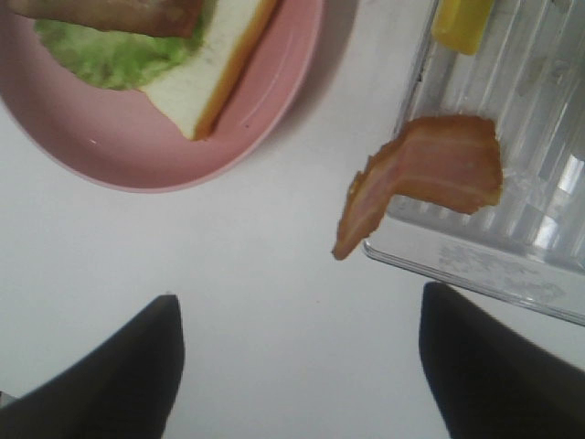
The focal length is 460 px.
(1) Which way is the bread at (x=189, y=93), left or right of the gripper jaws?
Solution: I'd say left.
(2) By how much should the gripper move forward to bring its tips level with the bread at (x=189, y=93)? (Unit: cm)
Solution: That'd be 14.2 centimetres.
